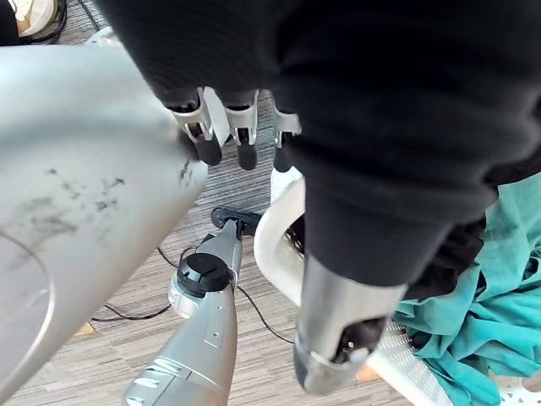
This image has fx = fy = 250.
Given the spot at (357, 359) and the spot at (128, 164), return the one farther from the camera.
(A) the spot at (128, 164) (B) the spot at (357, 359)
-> A
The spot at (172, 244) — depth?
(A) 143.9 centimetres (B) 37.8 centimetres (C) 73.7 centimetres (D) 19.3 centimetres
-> C
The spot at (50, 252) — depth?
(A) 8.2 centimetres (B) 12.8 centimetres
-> A
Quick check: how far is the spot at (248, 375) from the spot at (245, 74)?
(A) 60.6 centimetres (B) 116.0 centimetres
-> B
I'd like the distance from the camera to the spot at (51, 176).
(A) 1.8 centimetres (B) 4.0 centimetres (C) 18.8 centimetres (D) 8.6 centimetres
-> D
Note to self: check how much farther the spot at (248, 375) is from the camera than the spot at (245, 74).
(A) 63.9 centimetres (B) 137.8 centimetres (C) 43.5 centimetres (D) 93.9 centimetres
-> D
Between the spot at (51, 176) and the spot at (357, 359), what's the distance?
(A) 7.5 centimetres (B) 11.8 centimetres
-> B
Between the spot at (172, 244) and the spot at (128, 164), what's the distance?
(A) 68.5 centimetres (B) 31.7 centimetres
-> A
